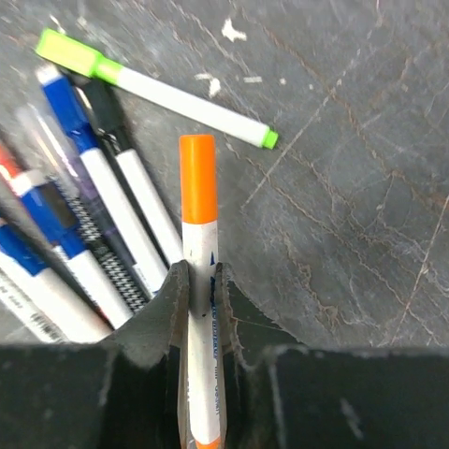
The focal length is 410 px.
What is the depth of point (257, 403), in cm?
3.5
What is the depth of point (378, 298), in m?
0.188
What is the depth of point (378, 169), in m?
0.181
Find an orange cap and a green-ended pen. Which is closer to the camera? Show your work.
Orange cap: pixel (197, 145), depth ≈ 13.6 cm
Green-ended pen: pixel (60, 49), depth ≈ 16.7 cm
Depths: 13.6 < 16.7
Closer: orange cap
